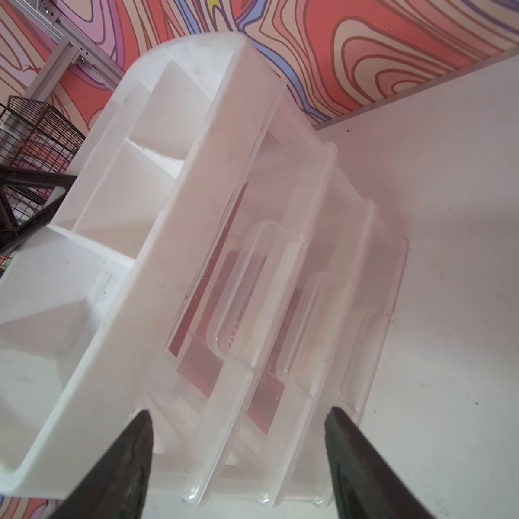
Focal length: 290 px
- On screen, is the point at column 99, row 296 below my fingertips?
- No.
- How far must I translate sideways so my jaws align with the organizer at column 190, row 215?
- Approximately 2.5 centimeters to the left.
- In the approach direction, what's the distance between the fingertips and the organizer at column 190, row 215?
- 6.9 centimeters or so.
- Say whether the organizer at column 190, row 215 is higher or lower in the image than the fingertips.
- The organizer at column 190, row 215 is higher in the image.
